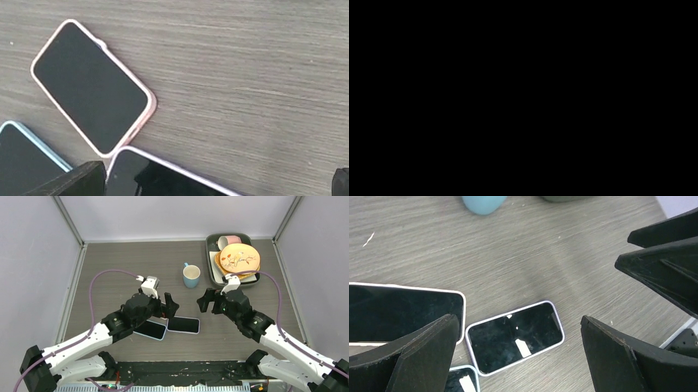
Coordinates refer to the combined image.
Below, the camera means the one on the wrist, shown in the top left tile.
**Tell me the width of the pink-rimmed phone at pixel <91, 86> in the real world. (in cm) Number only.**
7.6

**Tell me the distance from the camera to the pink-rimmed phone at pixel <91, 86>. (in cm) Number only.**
37.9

